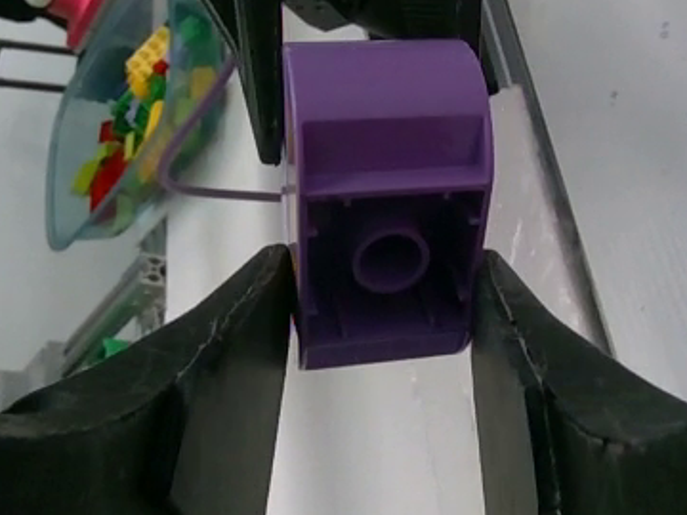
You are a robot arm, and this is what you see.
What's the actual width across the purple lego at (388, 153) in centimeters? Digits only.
3.2
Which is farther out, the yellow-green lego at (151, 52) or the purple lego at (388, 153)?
yellow-green lego
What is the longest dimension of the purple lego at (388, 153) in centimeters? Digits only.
5.6
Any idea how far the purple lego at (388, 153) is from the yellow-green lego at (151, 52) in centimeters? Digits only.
81.5
